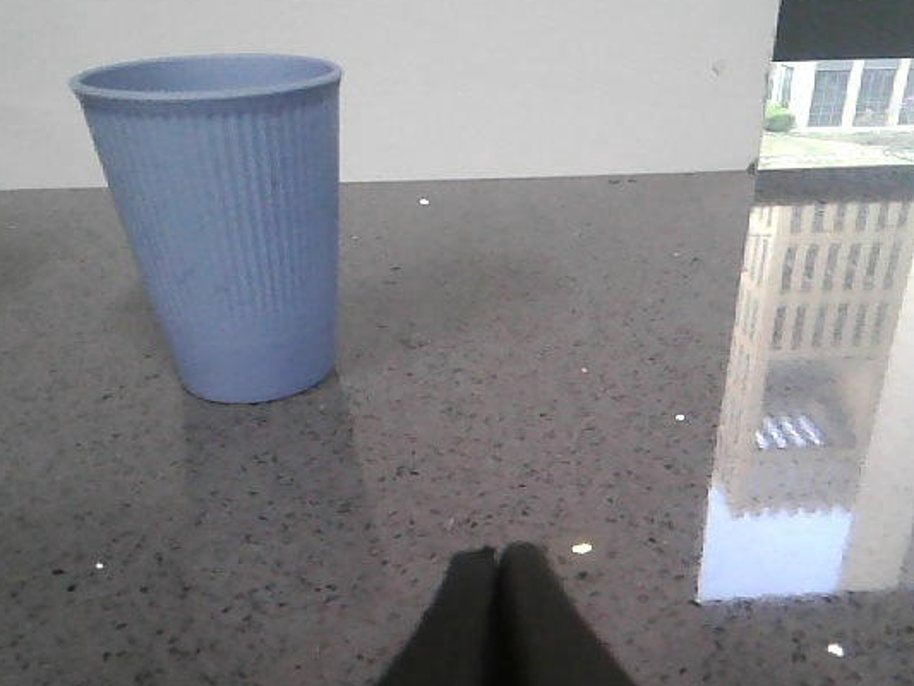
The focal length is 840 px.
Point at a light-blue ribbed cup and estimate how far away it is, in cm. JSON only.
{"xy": [218, 143], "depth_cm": 24.3}
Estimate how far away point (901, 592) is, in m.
0.21
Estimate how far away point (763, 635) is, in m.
0.20
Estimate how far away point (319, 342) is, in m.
0.30
